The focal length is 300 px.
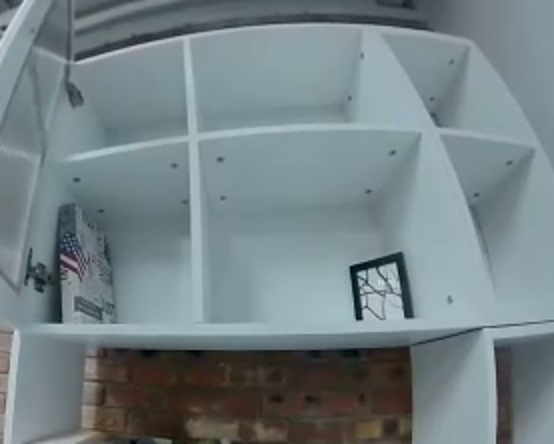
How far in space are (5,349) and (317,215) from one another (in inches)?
34.26

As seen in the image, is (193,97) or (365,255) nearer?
(193,97)

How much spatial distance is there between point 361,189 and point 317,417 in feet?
1.586

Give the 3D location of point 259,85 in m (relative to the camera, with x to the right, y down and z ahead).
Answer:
(-0.028, -0.348, 0.791)

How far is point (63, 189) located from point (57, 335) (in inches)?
11.84

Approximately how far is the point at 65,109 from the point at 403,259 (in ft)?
2.421

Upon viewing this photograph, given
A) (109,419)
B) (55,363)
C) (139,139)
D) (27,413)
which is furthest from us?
(139,139)

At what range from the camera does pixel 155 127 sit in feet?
2.638

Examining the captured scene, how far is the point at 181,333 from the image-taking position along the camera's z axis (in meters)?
0.331

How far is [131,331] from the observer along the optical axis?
12.67 inches

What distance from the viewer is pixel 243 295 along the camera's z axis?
2.043 feet

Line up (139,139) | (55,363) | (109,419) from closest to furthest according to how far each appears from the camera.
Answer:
1. (55,363)
2. (109,419)
3. (139,139)

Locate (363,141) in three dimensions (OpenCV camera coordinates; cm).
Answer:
(15.2, -13.9, 56.7)

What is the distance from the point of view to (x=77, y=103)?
0.577 metres

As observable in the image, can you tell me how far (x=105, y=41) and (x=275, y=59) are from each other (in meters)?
0.953

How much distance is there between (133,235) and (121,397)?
384 millimetres

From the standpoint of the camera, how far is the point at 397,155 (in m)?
0.613

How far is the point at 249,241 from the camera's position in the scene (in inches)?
26.80

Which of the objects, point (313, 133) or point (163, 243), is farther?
point (163, 243)

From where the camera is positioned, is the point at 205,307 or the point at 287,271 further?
the point at 287,271

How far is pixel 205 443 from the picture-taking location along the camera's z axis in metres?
0.517

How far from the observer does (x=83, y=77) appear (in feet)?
2.009

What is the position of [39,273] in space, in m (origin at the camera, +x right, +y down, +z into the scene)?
(-0.374, 0.071, 0.376)
